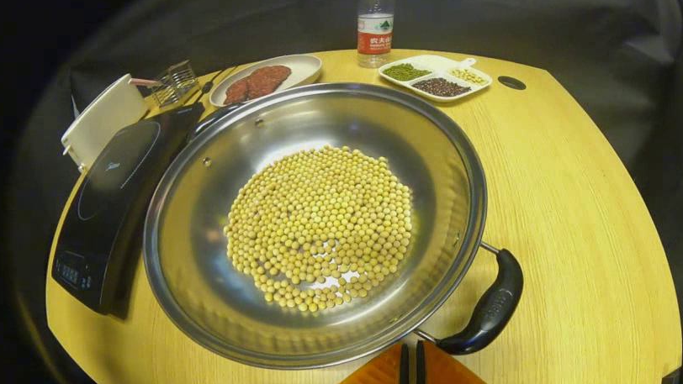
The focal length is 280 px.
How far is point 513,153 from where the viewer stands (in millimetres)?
262

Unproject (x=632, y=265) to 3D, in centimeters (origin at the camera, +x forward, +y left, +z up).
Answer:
(13.9, -28.6, -6.9)

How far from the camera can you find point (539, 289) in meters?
0.157

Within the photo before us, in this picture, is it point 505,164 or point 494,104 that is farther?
point 494,104

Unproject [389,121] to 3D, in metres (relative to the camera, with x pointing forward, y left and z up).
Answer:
(0.237, -0.040, 0.074)

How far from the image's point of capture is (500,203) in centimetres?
21.9

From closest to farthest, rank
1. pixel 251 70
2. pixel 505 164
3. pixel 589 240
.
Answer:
pixel 589 240 < pixel 505 164 < pixel 251 70

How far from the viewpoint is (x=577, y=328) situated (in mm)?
123

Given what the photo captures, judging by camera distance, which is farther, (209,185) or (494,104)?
(494,104)

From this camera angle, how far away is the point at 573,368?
10.2 centimetres

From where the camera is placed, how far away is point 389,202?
215mm

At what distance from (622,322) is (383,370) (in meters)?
0.227

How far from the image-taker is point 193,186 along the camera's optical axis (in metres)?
0.234

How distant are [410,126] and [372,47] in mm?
299

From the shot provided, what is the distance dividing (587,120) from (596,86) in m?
0.249

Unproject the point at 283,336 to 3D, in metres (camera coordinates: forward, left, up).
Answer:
(0.145, 0.042, -0.099)

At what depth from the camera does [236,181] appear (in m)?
0.256

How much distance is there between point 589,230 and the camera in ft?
0.589

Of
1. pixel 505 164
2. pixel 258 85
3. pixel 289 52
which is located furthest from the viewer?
pixel 289 52

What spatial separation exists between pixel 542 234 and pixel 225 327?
26.9 cm

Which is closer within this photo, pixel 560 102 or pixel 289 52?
pixel 560 102

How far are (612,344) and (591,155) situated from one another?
0.929ft

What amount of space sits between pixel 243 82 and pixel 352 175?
35.9cm
